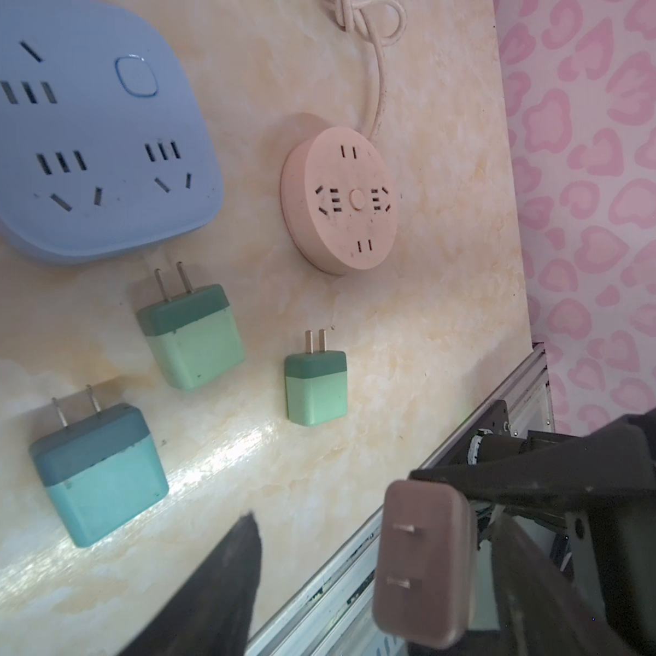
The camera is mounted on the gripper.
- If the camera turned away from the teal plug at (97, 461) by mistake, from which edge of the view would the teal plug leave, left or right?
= left
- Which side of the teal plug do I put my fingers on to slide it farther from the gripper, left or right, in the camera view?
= right
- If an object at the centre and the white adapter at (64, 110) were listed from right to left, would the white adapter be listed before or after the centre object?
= after
